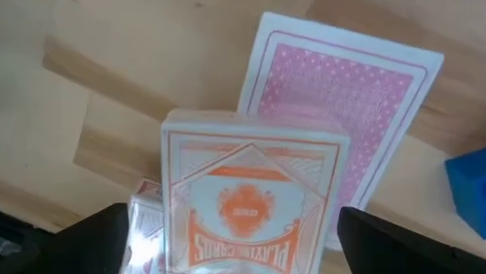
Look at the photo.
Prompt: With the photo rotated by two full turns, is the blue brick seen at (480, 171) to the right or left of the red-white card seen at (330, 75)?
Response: right

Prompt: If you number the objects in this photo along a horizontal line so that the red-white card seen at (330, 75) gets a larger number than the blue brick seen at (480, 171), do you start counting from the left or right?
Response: right

